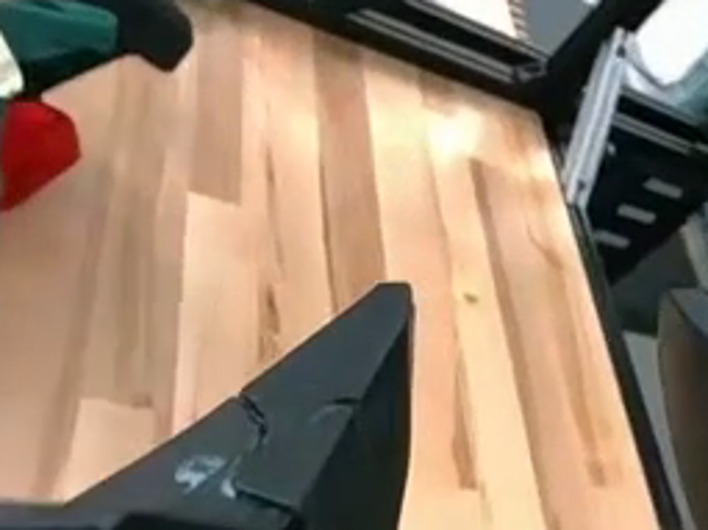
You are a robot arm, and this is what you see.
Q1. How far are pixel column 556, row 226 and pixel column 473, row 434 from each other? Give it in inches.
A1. around 9in

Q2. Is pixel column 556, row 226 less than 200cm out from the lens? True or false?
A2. true

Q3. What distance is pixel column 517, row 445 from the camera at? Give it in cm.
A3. around 56cm

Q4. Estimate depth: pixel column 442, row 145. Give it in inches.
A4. around 28in

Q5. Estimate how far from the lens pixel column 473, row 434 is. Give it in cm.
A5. around 55cm

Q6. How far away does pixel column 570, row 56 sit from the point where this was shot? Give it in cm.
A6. around 75cm

